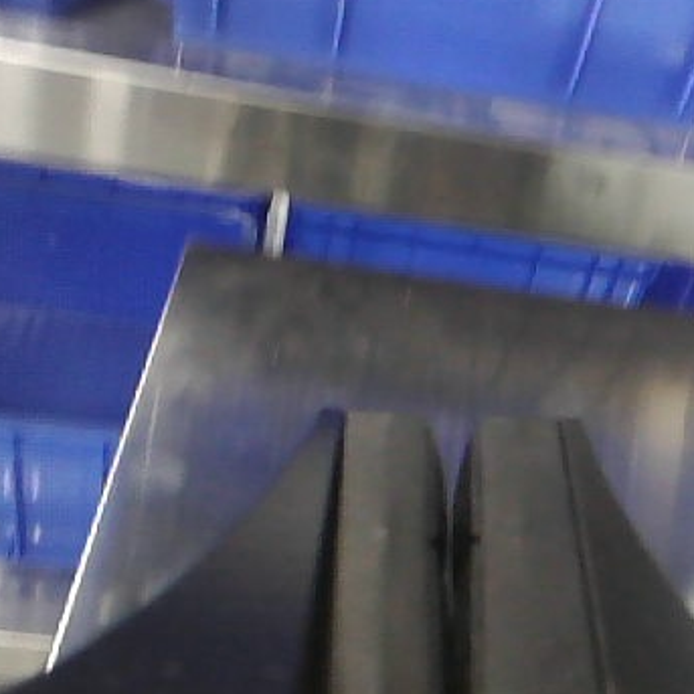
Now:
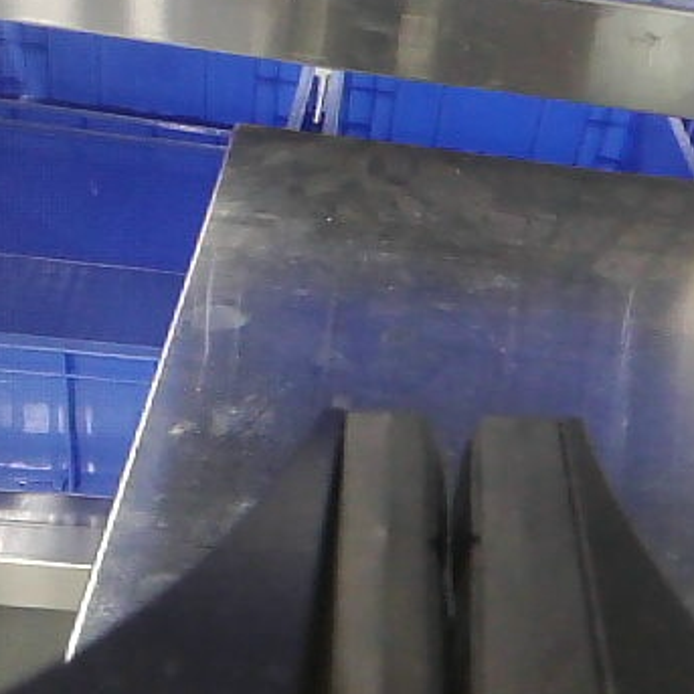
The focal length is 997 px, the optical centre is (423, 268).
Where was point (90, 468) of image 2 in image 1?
[35, 537]
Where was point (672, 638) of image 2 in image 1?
on the gripper
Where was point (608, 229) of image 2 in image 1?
[554, 365]
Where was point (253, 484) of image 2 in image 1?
hidden
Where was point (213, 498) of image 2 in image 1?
hidden
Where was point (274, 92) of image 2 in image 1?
hidden
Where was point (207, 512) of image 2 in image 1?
out of view
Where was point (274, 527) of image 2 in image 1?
on the gripper
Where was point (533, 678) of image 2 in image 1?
on the gripper
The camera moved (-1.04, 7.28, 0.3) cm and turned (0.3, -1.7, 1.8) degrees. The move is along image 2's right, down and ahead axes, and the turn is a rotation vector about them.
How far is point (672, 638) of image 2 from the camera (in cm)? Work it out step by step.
Match in image 1: it moves with the camera, so can't triangulate
Depth ≈ 7.9 cm
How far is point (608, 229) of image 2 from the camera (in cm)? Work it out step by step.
Match in image 1: (554, 365)
Lens distortion: small
Without the rotation = (554, 365) rotated by (-0.3, 1.7, -1.8) degrees = (587, 366)
Shift in y = 366 − 229 = 137 px
Pixels from centre = 366 − 268 = 98 px
Depth = (focal length × move down − pixels from centre × move ahead) / shift = (997 × 7.28 − 98 × 0.3) / 137 = (7258.16 − 29.4) / 137 = 7228.76 / 137 = 52.8 cm
